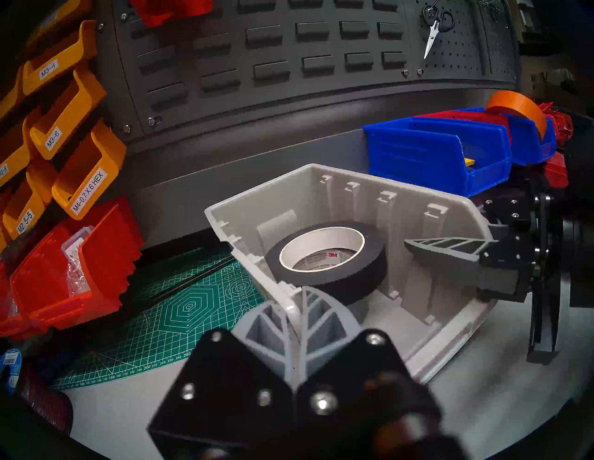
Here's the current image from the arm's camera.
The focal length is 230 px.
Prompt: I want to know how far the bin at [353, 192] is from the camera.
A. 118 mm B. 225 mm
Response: B

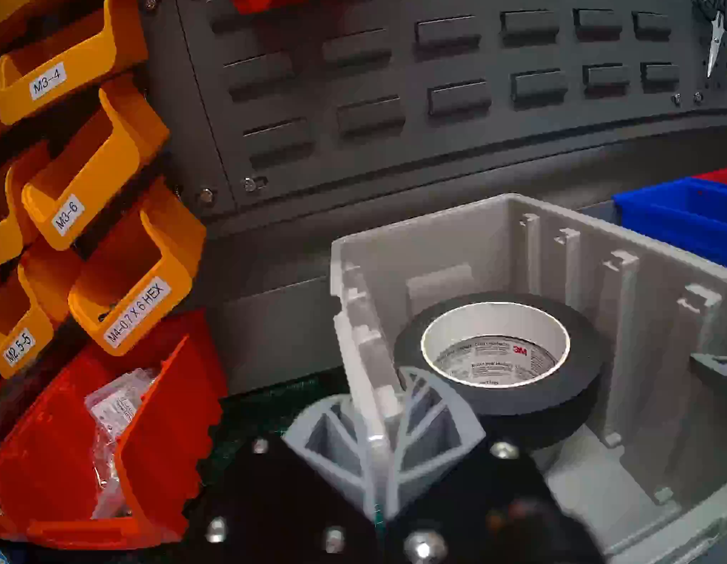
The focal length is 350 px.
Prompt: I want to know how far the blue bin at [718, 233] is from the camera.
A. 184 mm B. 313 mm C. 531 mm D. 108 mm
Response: A

